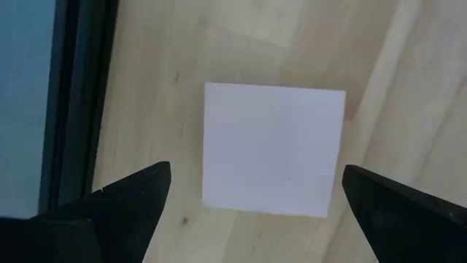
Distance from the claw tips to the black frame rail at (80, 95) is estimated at 11.3 cm.
